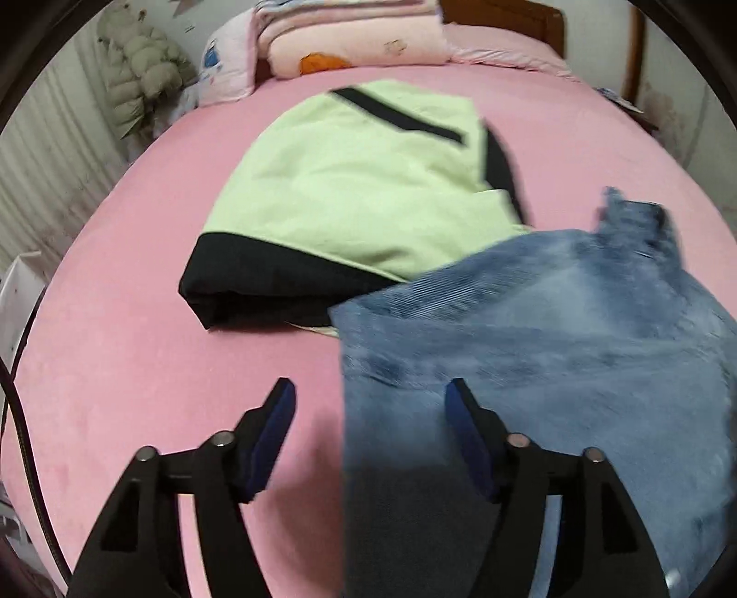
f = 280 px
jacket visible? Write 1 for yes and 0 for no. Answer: 1
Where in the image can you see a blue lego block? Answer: I don't see a blue lego block.
